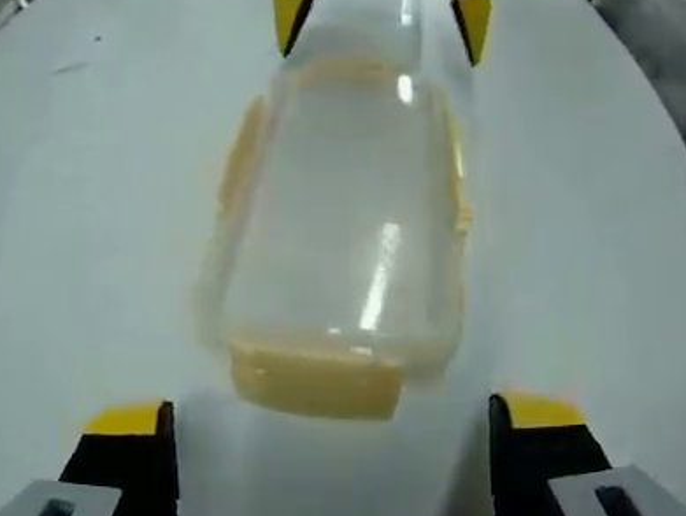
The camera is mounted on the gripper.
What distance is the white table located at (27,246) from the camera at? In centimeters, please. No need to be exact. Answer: The depth is 17 centimeters.
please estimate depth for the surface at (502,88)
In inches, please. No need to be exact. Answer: 9 inches.
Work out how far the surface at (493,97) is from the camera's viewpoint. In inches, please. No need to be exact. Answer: Estimated at 9 inches.
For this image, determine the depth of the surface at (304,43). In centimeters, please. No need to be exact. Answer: That's 25 centimeters.
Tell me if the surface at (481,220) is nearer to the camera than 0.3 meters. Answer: Yes
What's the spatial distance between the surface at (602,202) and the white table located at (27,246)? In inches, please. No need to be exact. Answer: Just about 14 inches.
